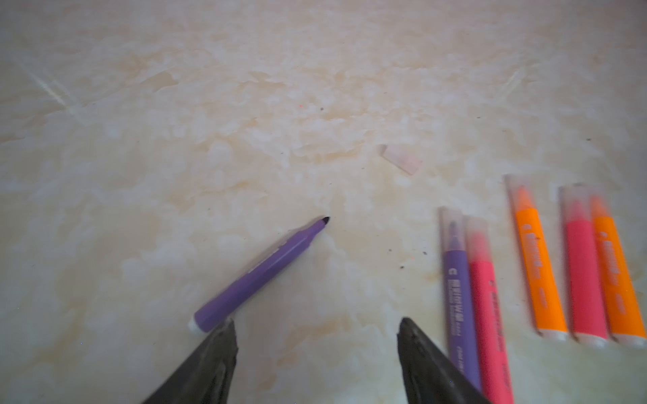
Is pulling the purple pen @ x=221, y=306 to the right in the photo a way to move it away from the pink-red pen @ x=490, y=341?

no

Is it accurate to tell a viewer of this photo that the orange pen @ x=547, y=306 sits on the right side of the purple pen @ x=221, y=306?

yes

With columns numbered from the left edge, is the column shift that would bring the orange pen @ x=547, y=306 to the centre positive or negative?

negative

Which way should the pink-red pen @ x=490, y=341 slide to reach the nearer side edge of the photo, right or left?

right

